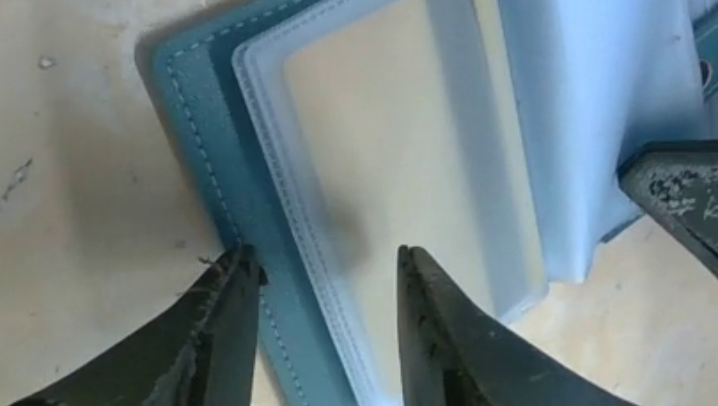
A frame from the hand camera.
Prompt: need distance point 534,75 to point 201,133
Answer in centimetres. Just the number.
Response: 8.1

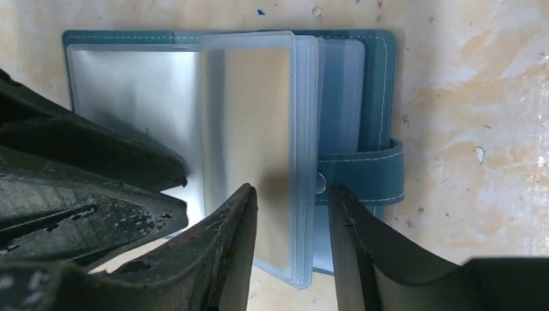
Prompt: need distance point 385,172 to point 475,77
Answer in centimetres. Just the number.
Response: 4.8

